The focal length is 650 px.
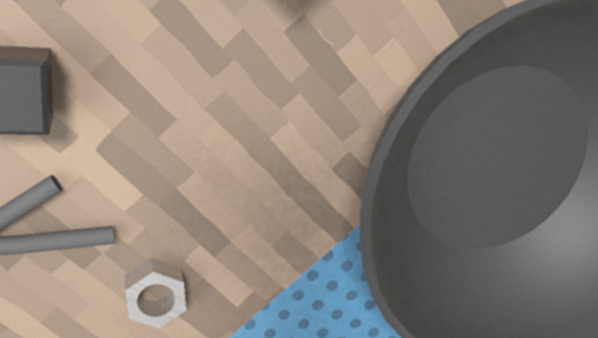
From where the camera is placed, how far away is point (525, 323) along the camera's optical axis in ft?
0.782

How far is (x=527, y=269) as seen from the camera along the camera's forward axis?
0.248 meters

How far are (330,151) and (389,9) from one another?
0.158 feet

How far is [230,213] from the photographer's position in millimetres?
218

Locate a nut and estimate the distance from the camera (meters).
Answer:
(160, 306), 0.218 meters

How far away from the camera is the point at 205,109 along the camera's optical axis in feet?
0.666

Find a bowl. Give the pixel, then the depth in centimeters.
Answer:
(546, 177), 24.3 centimeters

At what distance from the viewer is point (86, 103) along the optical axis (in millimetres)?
192

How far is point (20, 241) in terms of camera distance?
7.71 inches

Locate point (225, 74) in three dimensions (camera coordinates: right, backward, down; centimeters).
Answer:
(-2.3, -20.1, -2.9)

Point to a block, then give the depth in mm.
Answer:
(9,90), 165 mm

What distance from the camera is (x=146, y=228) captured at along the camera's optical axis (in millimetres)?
212

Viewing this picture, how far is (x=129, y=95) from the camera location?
195mm

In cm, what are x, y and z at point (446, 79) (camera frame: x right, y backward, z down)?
(4.6, -21.2, -2.8)
